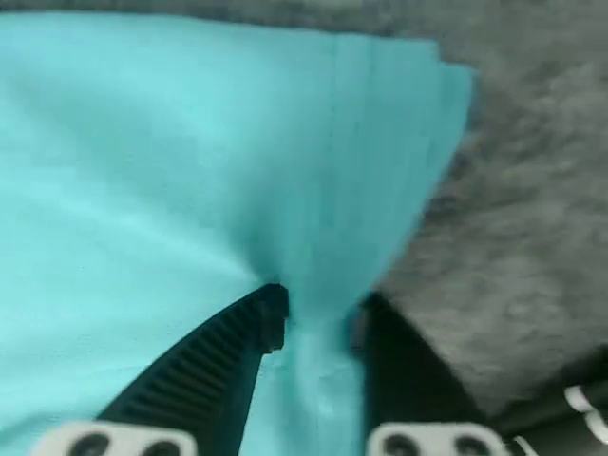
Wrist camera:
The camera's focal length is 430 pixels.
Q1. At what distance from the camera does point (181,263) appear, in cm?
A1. The camera is 13.2cm from point (181,263).

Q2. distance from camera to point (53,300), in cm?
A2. The depth is 13.5cm.

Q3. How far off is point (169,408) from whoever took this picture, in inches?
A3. 3.3in, roughly.

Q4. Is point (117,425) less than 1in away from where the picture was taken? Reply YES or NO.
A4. NO.

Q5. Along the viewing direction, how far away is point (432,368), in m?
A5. I'd estimate 0.096m.

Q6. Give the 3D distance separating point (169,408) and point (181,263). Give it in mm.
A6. ~56mm

